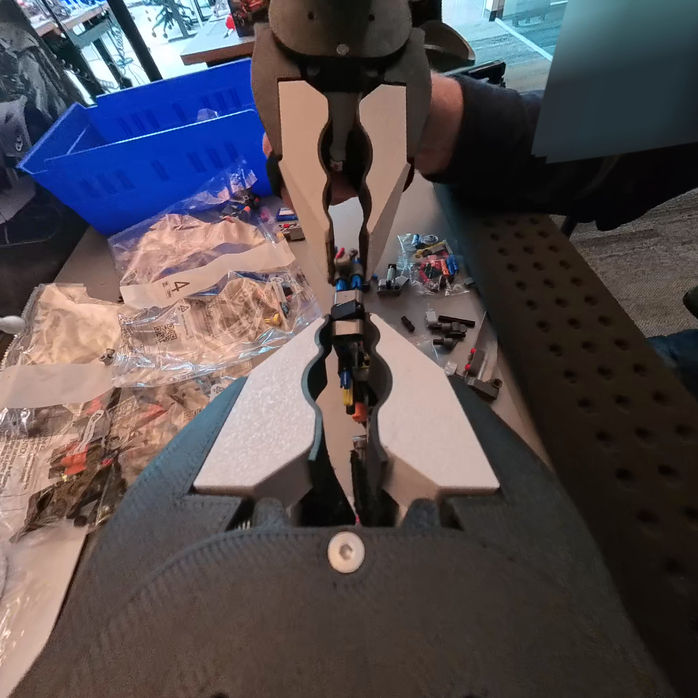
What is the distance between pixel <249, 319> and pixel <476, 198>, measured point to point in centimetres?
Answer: 26.5 cm
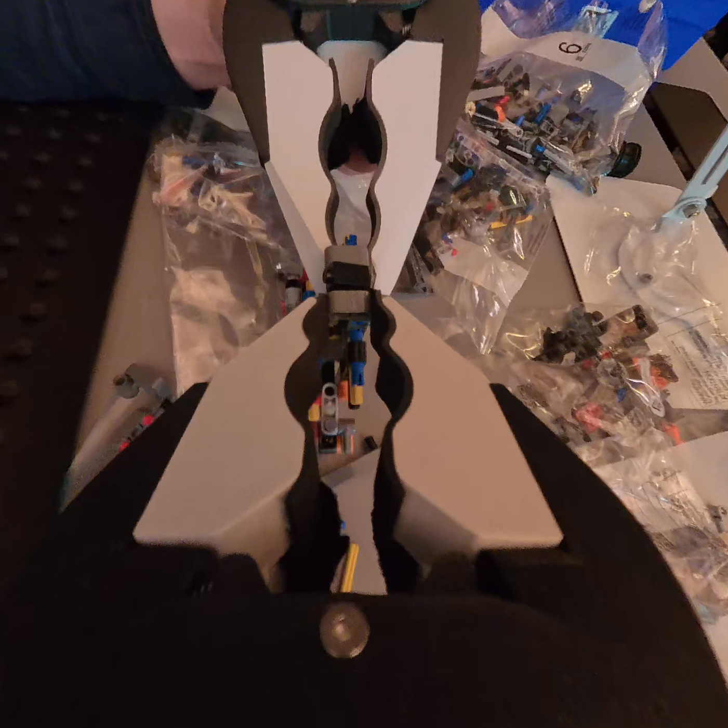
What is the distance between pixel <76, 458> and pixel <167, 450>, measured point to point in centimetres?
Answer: 16.6 cm
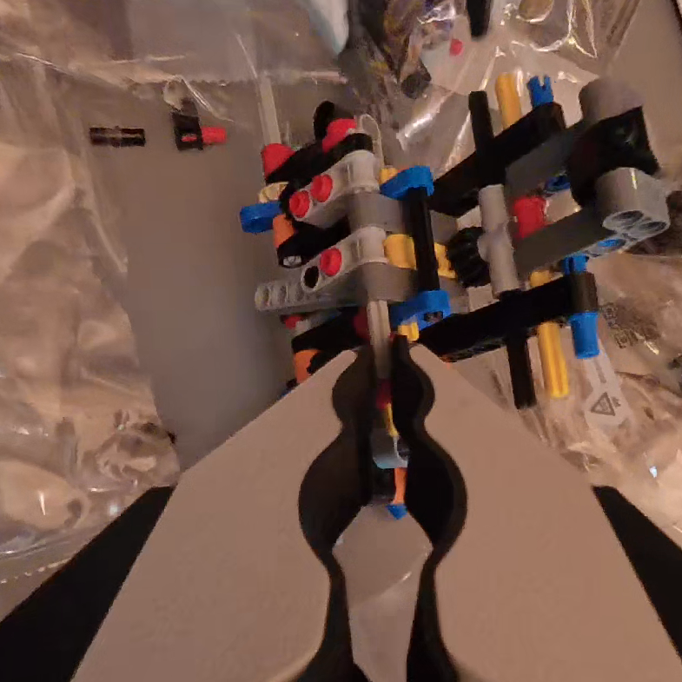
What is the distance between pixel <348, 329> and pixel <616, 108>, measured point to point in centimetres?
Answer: 6.8 cm
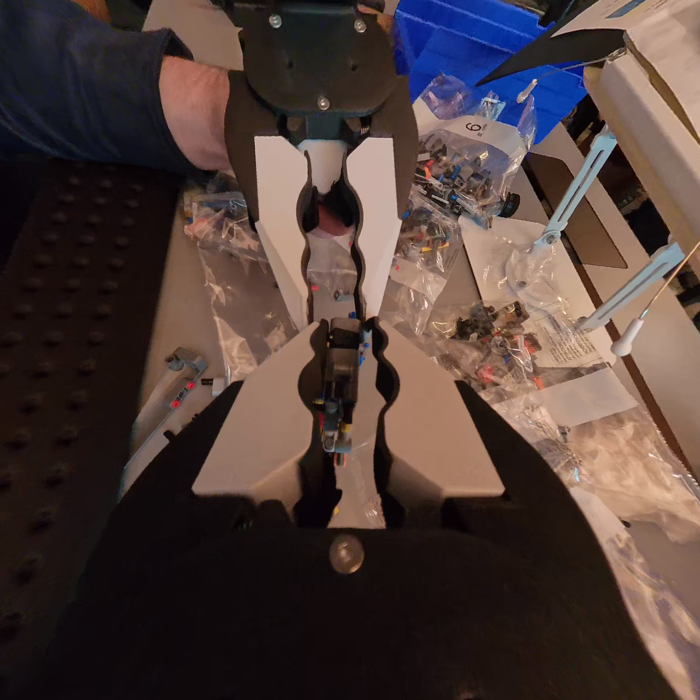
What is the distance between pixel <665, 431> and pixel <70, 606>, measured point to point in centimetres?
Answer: 52.0 cm
